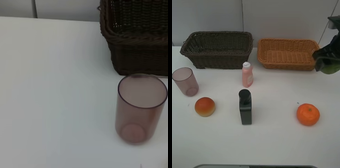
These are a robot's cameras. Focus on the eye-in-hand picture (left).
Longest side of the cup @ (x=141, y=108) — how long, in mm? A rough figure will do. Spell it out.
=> One hundred ten millimetres.
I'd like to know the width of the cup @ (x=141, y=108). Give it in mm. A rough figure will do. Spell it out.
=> Sixty-five millimetres.
